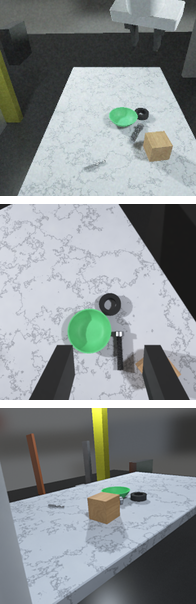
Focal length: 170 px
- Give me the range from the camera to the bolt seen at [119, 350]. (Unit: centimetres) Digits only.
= 40.6
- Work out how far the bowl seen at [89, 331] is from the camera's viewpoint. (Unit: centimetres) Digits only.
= 43.9
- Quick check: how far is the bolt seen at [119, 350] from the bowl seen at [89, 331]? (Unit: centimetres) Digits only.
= 9.1
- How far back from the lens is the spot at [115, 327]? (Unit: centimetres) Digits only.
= 43.6
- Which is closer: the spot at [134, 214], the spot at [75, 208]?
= spot at [75, 208]
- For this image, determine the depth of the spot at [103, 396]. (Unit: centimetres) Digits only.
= 40.3
